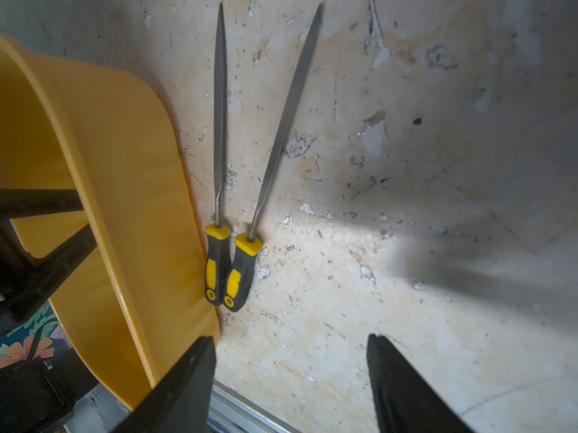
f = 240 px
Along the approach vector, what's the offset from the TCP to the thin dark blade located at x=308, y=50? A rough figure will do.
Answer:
6 centimetres
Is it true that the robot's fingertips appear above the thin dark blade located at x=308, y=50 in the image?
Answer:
no
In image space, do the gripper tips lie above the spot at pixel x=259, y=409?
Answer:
yes
